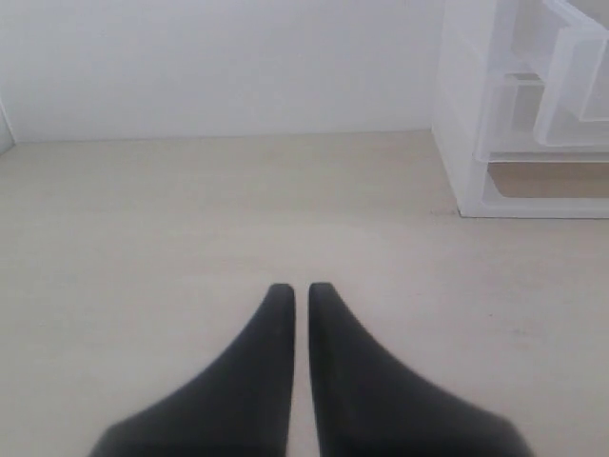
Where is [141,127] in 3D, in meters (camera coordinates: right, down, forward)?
(-0.206, -0.103, 0.601)

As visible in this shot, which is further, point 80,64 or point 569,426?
point 80,64

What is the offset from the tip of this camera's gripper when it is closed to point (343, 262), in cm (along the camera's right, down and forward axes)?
(3.2, 1.3, 26.2)

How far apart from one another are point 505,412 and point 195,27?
0.480 m

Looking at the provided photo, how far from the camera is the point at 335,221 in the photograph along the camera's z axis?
0.433 m

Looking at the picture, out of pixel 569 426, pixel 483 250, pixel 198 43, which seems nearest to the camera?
pixel 569 426

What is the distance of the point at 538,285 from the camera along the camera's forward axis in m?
0.351

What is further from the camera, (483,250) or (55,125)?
(55,125)

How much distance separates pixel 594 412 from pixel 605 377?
3.0 cm

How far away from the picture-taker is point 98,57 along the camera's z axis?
0.553m

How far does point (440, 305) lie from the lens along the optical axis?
1.102 ft

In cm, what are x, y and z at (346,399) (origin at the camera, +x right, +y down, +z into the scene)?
(0.6, 2.5, 6.2)

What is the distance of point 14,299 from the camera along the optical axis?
357 mm

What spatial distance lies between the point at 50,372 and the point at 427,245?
292mm

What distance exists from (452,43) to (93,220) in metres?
0.401

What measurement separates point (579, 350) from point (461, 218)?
0.156m

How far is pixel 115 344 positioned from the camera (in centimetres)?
31.7

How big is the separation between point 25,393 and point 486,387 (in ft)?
0.907

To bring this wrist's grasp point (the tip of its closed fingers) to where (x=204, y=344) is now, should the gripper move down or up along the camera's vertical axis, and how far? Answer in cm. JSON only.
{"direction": "down", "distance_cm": 6.0}

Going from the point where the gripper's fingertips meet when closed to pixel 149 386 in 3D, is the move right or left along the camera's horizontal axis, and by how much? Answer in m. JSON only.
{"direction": "left", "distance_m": 0.096}

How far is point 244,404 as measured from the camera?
0.206ft

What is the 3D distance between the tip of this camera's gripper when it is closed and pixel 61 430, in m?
0.222

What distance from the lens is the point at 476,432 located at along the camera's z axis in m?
0.050

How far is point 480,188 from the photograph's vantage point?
0.420 meters

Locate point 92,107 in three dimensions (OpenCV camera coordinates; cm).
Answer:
(-26.1, -12.5, 58.7)

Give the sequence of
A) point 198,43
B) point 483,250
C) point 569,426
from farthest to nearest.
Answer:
point 198,43 → point 483,250 → point 569,426

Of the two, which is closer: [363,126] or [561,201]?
[561,201]
